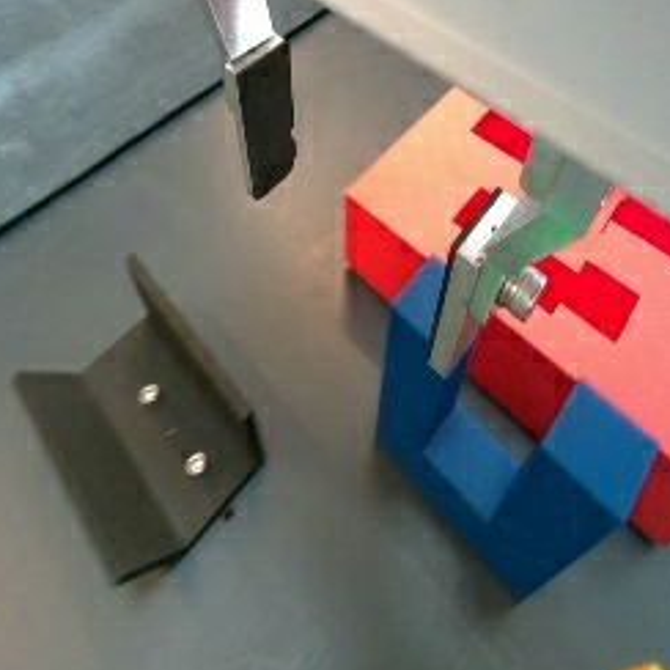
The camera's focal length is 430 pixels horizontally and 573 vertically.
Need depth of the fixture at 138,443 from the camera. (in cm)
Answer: 25.5 centimetres
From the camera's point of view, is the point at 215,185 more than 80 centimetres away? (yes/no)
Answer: no
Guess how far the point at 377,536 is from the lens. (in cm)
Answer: 23.7 centimetres
